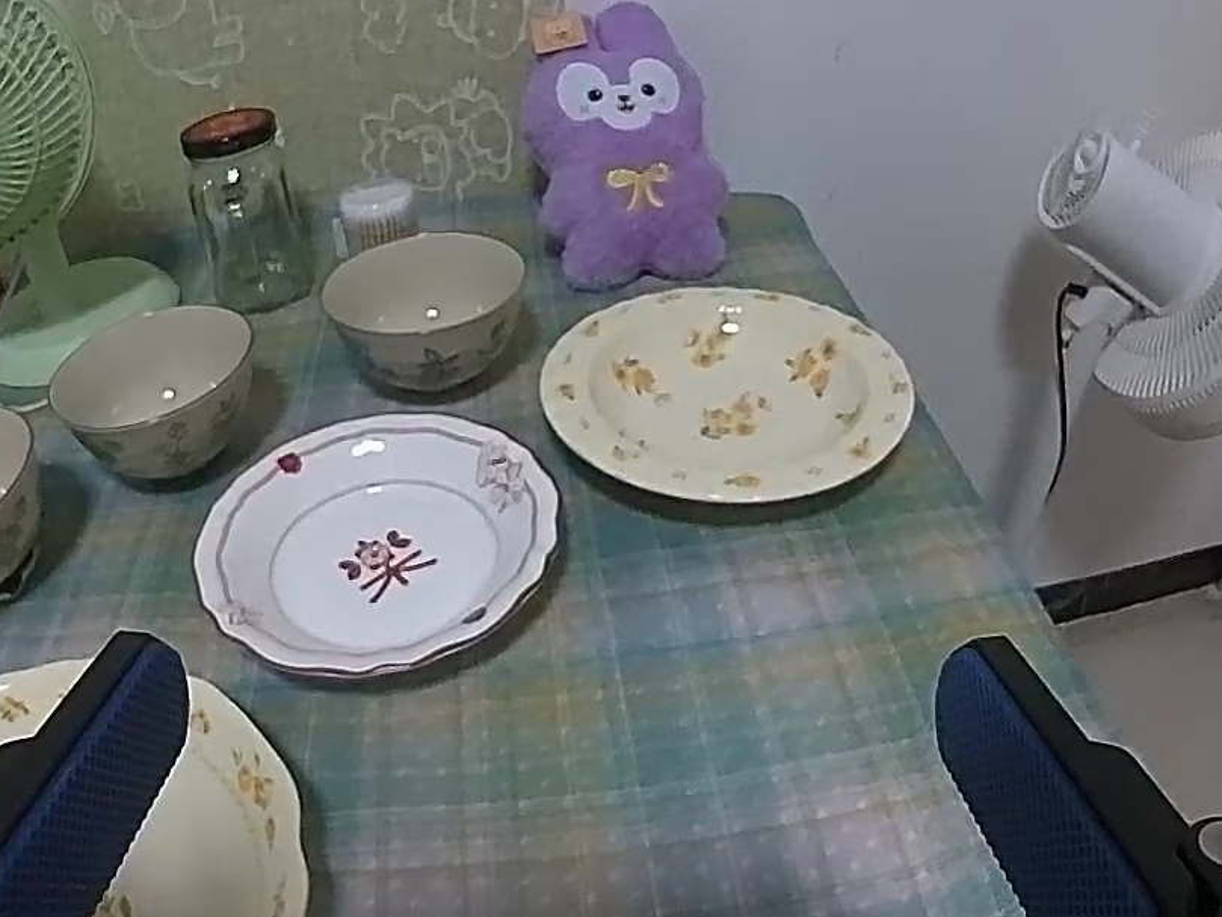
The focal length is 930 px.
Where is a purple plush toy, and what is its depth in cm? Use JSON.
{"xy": [612, 111], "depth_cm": 64.4}
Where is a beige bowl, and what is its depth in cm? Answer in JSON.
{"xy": [151, 384], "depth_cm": 53.1}
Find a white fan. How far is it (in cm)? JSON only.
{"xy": [1216, 248], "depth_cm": 62.4}
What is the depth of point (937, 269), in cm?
86.0
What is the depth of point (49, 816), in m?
0.074
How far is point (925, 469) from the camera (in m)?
0.478
